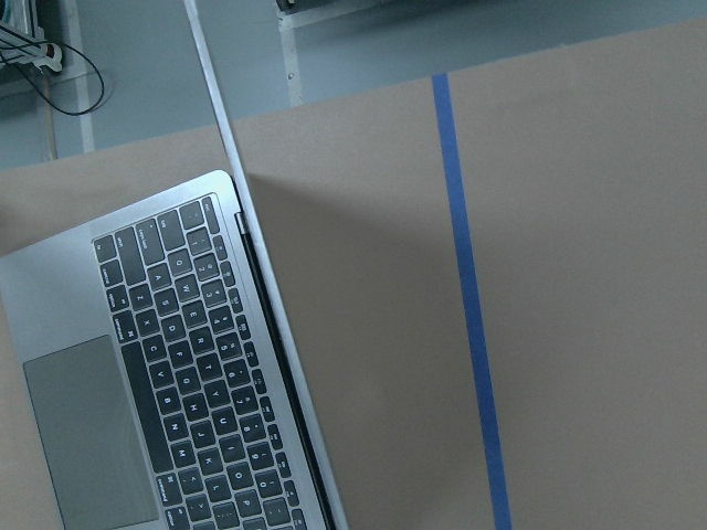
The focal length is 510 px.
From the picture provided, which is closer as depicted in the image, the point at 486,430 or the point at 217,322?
the point at 486,430

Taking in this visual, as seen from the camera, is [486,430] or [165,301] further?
[165,301]

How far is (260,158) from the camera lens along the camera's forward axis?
1.191 ft

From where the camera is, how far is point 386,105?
1.121ft

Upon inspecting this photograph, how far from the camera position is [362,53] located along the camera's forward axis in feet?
4.140

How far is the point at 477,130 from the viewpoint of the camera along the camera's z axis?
32.7 cm

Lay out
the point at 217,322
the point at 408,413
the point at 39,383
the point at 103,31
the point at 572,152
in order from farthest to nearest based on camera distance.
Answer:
the point at 103,31
the point at 39,383
the point at 217,322
the point at 408,413
the point at 572,152

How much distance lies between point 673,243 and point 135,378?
1.219 ft

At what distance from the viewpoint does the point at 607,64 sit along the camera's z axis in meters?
0.309

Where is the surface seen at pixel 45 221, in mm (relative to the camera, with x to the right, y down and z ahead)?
(-246, -37, 409)

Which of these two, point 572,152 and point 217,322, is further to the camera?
point 217,322

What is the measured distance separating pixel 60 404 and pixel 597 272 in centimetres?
40.2

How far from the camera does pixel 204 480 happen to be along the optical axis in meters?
0.364

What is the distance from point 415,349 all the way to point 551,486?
0.117 metres

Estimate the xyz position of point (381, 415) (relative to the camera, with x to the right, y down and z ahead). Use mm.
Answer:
(19, 99, 340)

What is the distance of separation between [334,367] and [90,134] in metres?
1.451

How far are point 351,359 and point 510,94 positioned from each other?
0.200m

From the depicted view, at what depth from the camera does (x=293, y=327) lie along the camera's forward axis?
1.167 ft

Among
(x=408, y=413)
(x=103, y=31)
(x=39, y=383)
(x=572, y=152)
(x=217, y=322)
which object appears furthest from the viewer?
(x=103, y=31)

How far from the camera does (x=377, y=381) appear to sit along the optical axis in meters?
0.341

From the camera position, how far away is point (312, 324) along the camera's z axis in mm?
352

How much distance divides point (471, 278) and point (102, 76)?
4.996ft

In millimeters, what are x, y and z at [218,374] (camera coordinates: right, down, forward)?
(-95, 76, 360)
